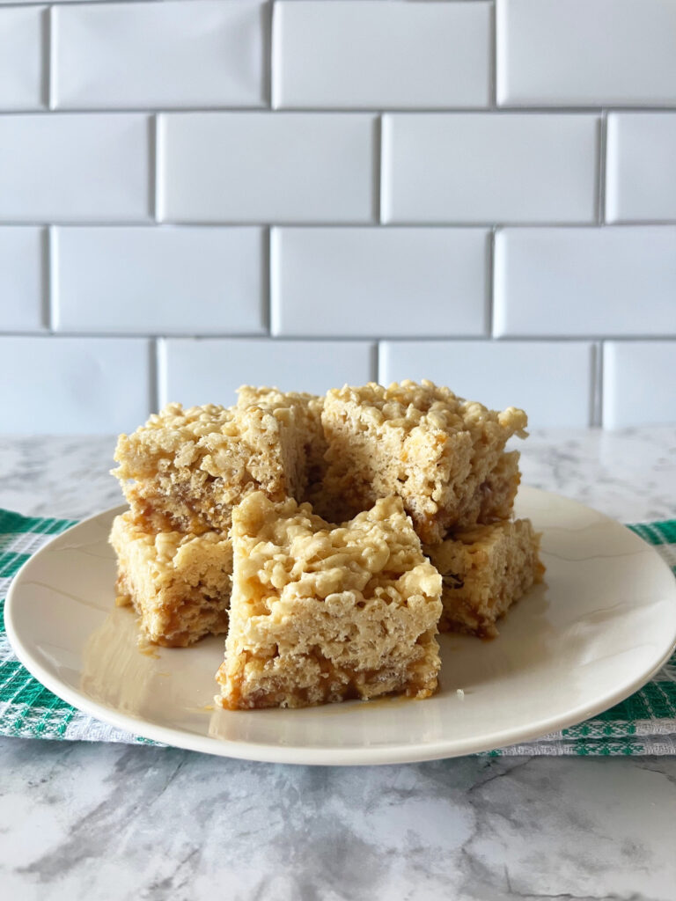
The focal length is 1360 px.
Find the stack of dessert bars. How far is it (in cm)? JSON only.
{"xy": [324, 536], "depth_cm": 48.9}
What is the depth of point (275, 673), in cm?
46.7
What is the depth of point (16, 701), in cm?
48.5
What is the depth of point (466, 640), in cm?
51.5
